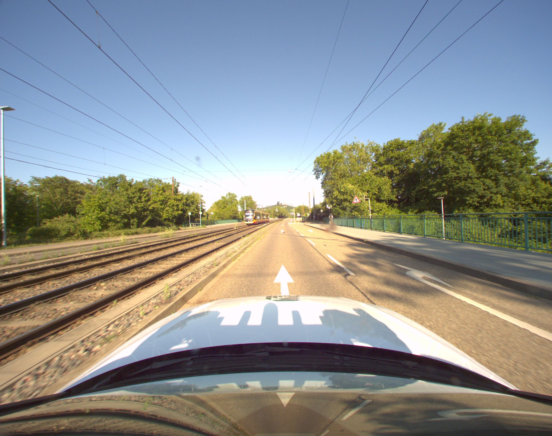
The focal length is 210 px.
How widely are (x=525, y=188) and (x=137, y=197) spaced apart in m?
46.7

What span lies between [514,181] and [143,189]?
44.4 metres

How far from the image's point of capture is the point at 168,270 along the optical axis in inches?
234

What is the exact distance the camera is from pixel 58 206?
48.0 meters

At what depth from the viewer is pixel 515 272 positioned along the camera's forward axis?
477 cm

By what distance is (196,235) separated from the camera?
62.5 feet

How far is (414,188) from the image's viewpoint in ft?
142

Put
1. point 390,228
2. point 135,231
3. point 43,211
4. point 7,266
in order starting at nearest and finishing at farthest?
point 7,266, point 390,228, point 135,231, point 43,211

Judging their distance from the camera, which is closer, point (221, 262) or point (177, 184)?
point (221, 262)

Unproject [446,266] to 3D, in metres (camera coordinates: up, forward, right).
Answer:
(-1.45, 6.09, 4.92)

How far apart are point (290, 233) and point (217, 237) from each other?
673 cm

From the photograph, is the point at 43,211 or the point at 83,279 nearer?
the point at 83,279

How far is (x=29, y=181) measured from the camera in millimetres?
45232

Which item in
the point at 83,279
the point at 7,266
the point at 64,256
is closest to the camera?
the point at 83,279

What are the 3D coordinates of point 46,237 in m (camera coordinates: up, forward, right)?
(-1.57, 15.69, -17.72)

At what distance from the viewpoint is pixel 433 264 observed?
6.45 meters

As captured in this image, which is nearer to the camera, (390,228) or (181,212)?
(390,228)

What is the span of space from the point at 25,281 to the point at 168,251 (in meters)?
5.29

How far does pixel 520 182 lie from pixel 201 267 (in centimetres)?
3554

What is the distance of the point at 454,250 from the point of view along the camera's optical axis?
7.59 m

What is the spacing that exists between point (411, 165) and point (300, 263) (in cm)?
3906

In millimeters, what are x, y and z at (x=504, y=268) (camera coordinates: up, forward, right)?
(-1265, 5133, 5580)

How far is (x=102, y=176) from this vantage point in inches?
1262
